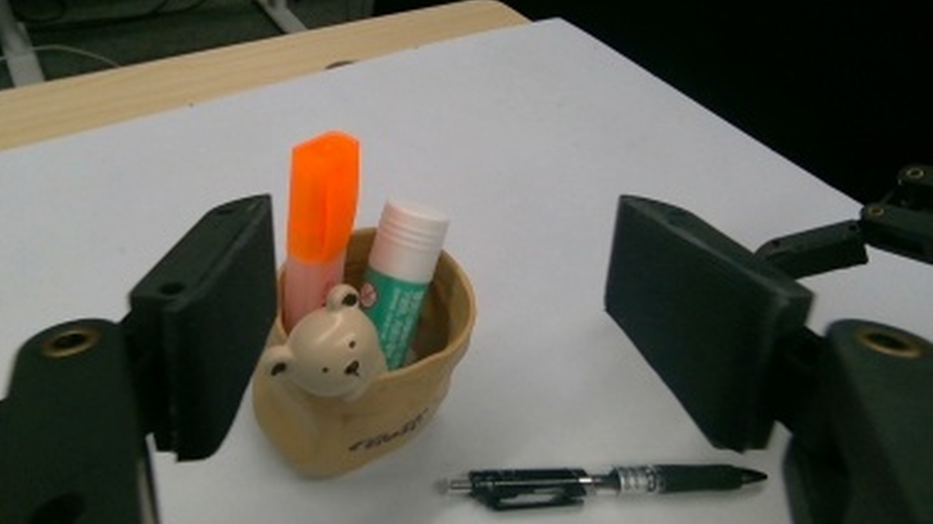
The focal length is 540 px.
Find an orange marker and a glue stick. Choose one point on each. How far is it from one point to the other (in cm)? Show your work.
Orange marker: at (325, 159), depth ≈ 16.5 cm
Glue stick: at (414, 223), depth ≈ 19.2 cm
Offset across the image ≈ 3.4 cm
Depth offset = 19.2 - 16.5 = 2.7 cm
Straight-line distance = √(offset across the image² + depth offset²) = √(3.4² + 2.7²) = 4.3 cm
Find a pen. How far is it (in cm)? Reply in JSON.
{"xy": [533, 488], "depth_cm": 22.5}
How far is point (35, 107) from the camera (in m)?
0.39
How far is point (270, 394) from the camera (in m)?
0.20
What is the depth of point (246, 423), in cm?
23.4
